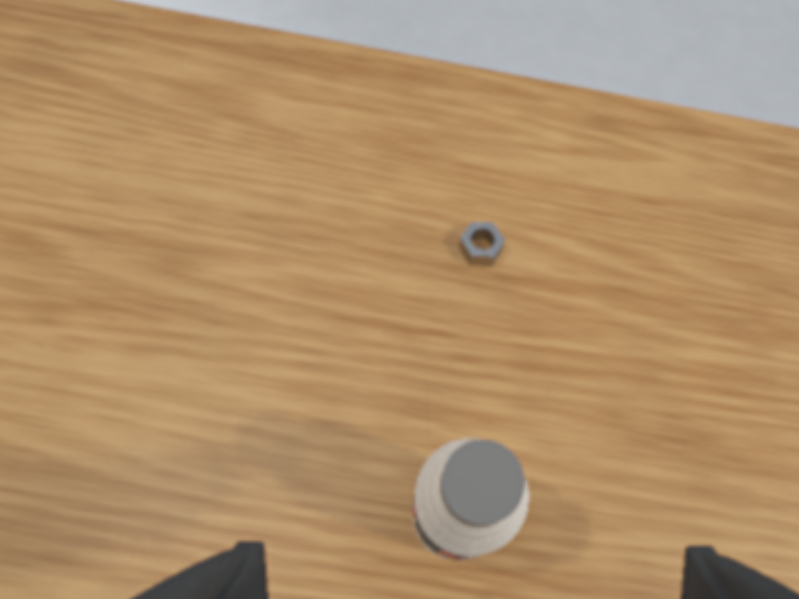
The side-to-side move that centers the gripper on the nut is four millimetres to the right.
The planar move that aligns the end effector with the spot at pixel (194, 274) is one hundred seventy-five millimetres to the left and fifty-one millimetres up.
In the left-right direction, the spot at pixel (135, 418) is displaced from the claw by one hundred ninety millimetres to the left.
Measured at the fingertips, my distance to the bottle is sixty-four millimetres.
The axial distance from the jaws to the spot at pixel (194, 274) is two hundred thirty-three millimetres.
